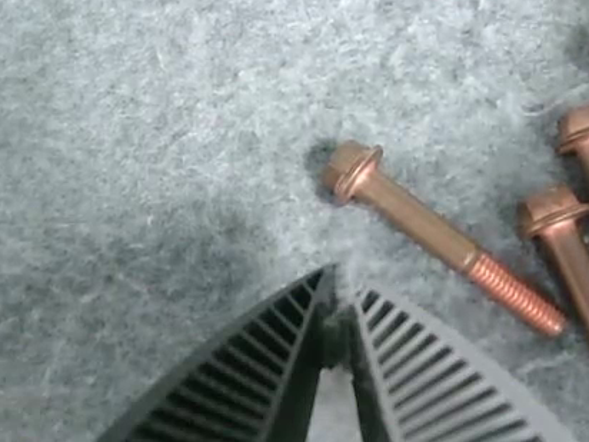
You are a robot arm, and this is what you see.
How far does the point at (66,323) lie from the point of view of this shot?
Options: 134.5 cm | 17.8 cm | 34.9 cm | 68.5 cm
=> 17.8 cm
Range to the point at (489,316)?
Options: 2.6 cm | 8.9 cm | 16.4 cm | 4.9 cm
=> 16.4 cm
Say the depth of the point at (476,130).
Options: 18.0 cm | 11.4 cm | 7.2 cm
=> 18.0 cm
